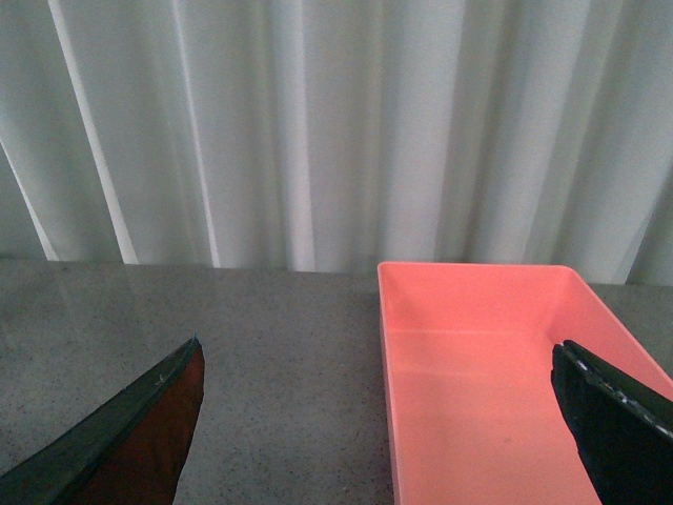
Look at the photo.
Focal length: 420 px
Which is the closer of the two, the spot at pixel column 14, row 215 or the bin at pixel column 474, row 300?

The nearer one is the bin at pixel column 474, row 300.

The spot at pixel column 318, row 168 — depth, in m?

Its depth is about 0.616 m.

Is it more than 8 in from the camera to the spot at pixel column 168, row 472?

No.

